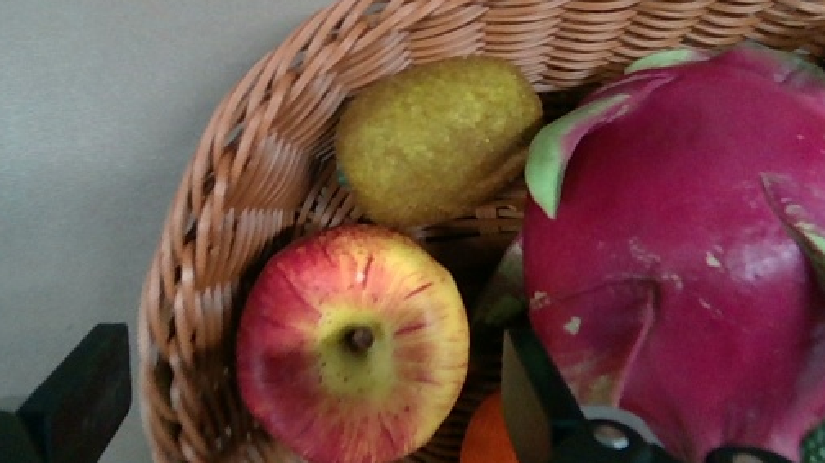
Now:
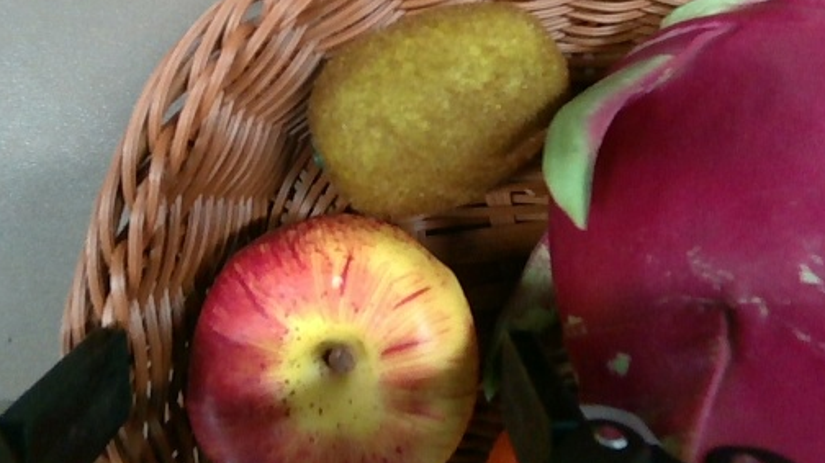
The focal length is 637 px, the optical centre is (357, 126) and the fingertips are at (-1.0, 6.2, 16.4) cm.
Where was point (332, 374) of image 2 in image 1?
[355, 349]
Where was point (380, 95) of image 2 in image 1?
[395, 130]
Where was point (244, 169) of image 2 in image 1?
[280, 186]
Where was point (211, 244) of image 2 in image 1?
[253, 246]
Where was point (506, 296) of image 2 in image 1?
[483, 283]
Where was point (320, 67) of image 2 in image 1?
[343, 105]
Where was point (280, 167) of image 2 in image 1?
[306, 184]
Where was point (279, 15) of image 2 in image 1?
[317, 66]
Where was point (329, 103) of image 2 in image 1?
[354, 136]
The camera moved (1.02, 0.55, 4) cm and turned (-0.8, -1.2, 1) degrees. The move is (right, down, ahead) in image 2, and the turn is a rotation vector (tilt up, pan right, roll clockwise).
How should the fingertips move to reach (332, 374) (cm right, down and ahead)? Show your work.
Match in image 1: (355, 349)
Lens distortion: small
Without the rotation = (355, 349) rotated by (0.8, 1.2, -1) degrees = (372, 339)
Parallax in x = 372 − 332 = 40 px
Pixels from centre = 372 − 357 = 15 px
Depth = (focal length × move right − pixels from centre × move ahead) ÷ parallax = (637 × 1.02 − 15 × 4) ÷ 40 = (649.74 − 60) ÷ 40 = 589.74 ÷ 40 = 14.7 cm
Right of the camera = (x − centre x) × depth ÷ focal length = (332 − 357) × 14.7 ÷ 637 = -0.6 cm
Down from the camera = (y − centre y) × depth ÷ focal length = (374 − 126) × 14.7 ÷ 637 = 5.7 cm
From the fingertips = (right, down, depth) − fingertips = (-0.6, 5.7, 14.7) − (-1.0, 6.2, 16.4) = (0.4, -0.5, -1.7) cm
Between the fingers? yes
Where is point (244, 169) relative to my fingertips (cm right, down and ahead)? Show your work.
Match in image 1: (280, 186)
Lens distortion: small
Without the rotation = (280, 186) rotated by (0.8, 1.2, -1) degrees = (295, 178)
Parallax in x = 295 − 244 = 51 px
Pixels from centre = 295 − 357 = -62 px
Depth = (focal length × move right − pixels from centre × move ahead) ÷ parallax = (637 × 1.02 − (-62) × 4) ÷ 51 = (649.74 − (-248)) ÷ 51 = 897.74 ÷ 51 = 17.6 cm
Right of the camera = (x − centre x) × depth ÷ focal length = (244 − 357) × 17.6 ÷ 637 = -3.1 cm
Down from the camera = (y − centre y) × depth ÷ focal length = (169 − 126) × 17.6 ÷ 637 = 1.2 cm
From the fingertips = (right, down, depth) − fingertips = (-3.1, 1.2, 17.6) − (-1.0, 6.2, 16.4) = (-2.1, -5.0, 1.2) cm
Between the fingers? no
